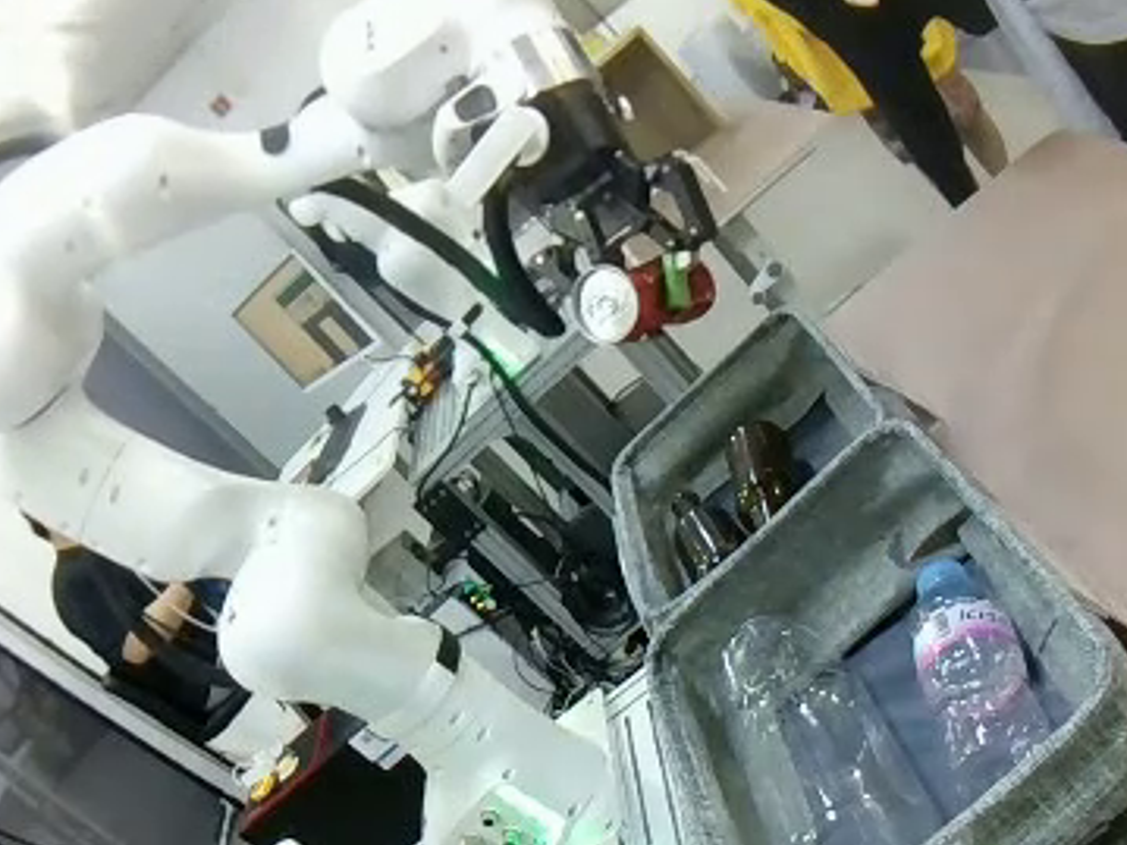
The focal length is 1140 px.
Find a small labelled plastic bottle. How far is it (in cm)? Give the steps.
Position in the image: (984, 695)
Edges: (924, 691), (1029, 671)
Size in pixels = sqrt((1029 - 924)^2 + (691 - 671)^2) = 107 px
Actual size: about 5.8 cm
Depth = focal length * actual size / size in pixels = 1140 * 5.8 / 107 = 61.8 cm
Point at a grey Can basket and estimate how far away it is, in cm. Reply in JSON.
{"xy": [1109, 786], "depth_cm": 44.1}
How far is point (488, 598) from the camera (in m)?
2.707
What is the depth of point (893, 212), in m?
2.299
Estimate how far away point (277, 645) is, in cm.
95.3
